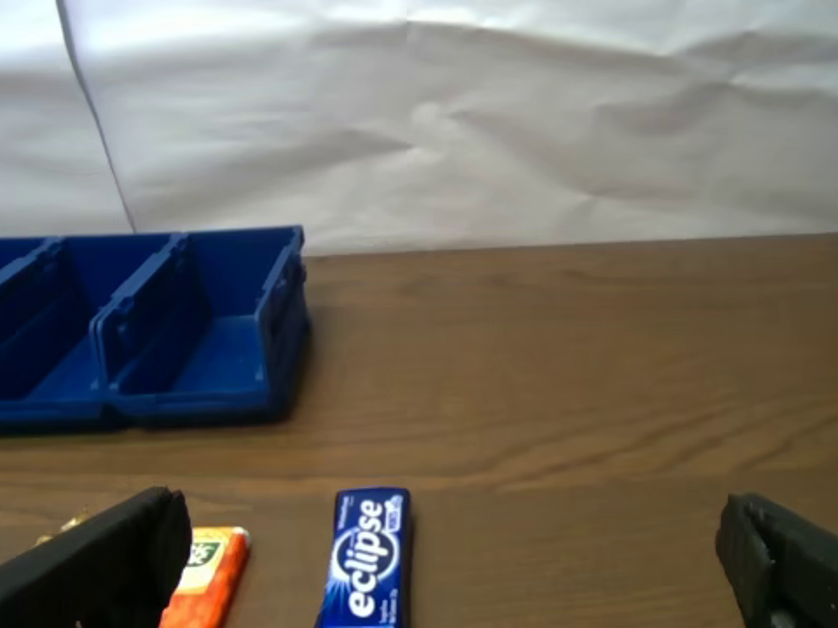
Operator: How far should the hand move laterally to line up with the blue pack seen at x=370, y=550?
Robot: left: 1.7 inches
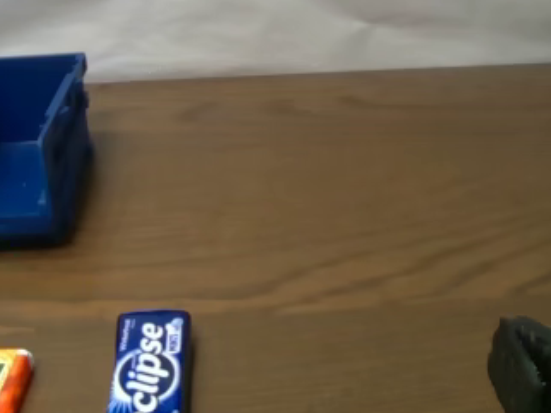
Operator: How far should the hand move laterally to line up with the blue candy pack?
Robot: left: 1.7 inches
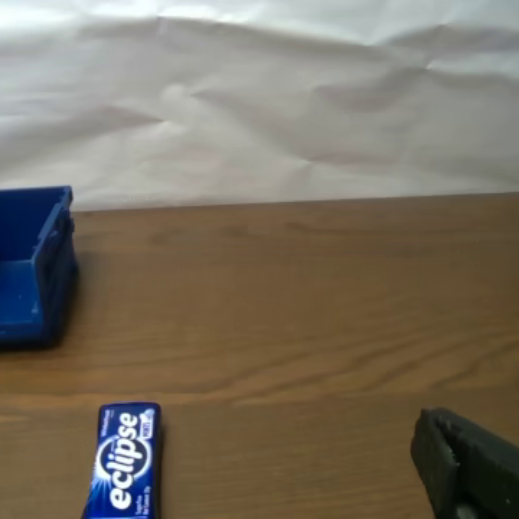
Operator: How far should the hand move laterally to line up with the blue mint pack?
Robot: left: 1.7 inches
